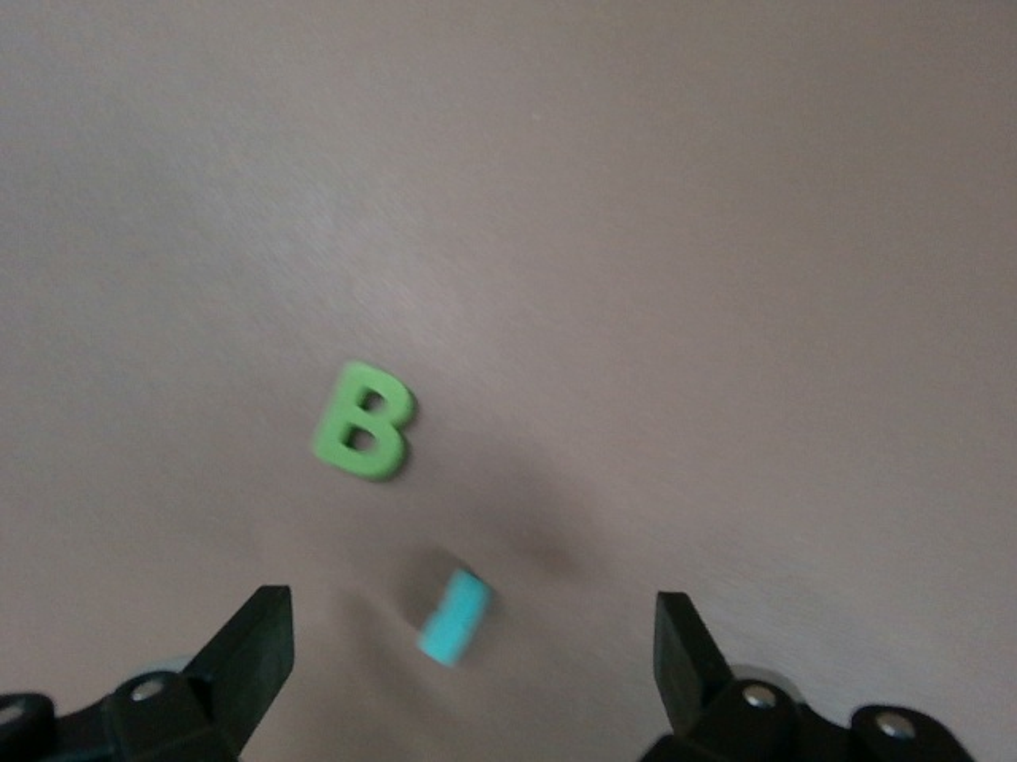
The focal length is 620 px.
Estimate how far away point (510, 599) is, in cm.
18.8
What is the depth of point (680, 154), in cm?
20.3
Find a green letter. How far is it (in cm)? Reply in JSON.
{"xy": [347, 416], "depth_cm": 18.6}
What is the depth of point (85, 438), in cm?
18.7
